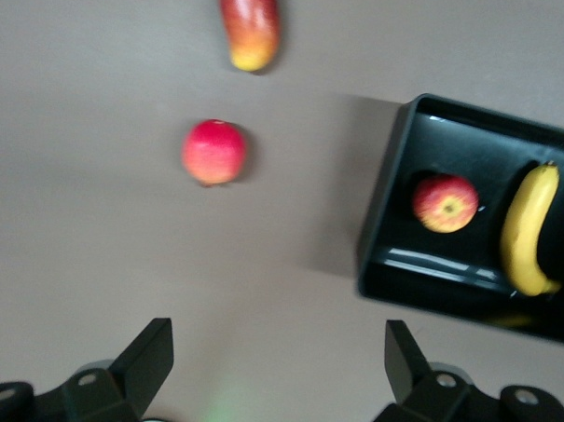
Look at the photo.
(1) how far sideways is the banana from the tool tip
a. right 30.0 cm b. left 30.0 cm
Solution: a
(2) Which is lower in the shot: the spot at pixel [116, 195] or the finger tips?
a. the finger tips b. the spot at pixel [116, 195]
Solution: a
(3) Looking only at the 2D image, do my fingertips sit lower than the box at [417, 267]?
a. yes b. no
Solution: a
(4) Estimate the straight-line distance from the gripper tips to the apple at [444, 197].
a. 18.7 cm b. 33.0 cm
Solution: b
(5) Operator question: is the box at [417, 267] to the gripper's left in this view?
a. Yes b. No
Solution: b
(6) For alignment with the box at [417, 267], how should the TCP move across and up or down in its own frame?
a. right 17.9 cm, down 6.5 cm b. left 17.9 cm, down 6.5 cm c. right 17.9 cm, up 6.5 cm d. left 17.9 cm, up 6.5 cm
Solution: a
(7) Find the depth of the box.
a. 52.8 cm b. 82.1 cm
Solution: a
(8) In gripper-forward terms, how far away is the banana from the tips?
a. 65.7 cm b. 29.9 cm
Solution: b
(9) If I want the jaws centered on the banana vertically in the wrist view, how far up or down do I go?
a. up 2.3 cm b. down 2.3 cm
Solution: a
